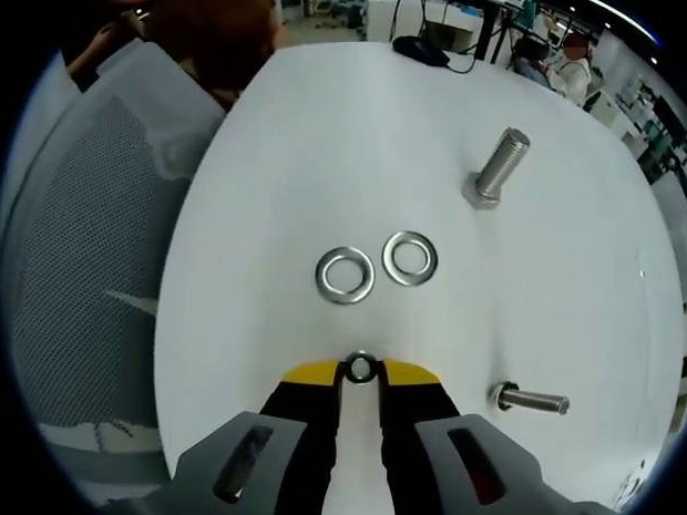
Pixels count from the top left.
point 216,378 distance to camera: 4.8 inches
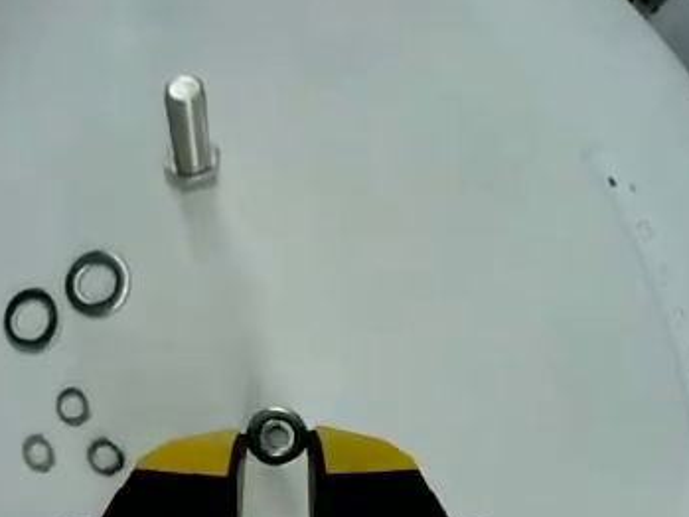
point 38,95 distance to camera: 8.8 inches
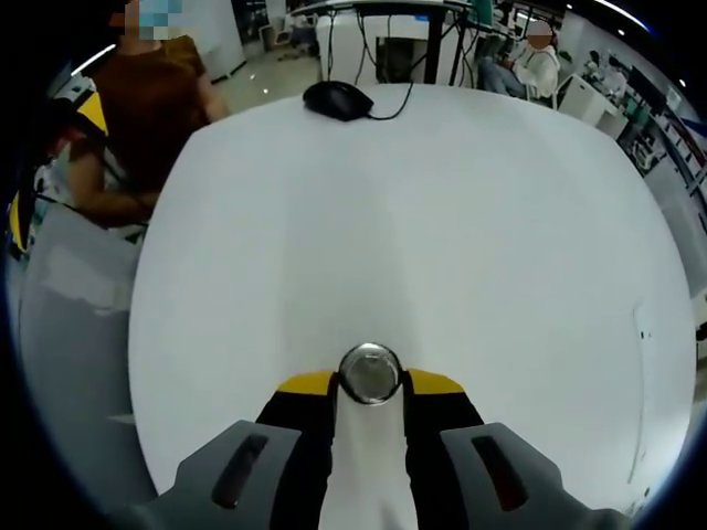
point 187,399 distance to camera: 5.0 inches
